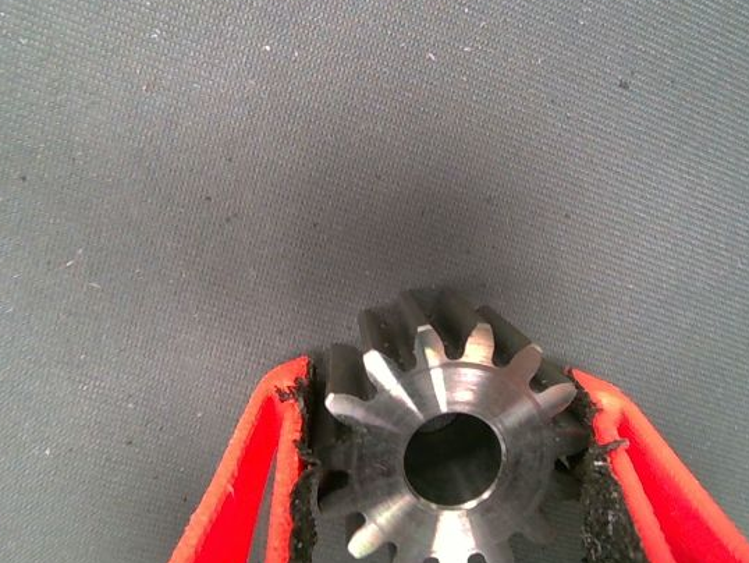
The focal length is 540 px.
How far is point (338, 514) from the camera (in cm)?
7.9
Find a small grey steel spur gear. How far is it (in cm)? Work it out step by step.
Location: (451, 403)
Opposite edges: (347, 433), (585, 444)
Size in pixels = sqrt((585 - 347)^2 + (444 - 433)^2) = 238 px
Real size: about 3.6 cm
Distance = focal length * real size / size in pixels = 540 * 3.6 / 238 = 8.2 cm
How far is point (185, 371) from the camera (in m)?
0.102
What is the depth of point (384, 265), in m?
0.105
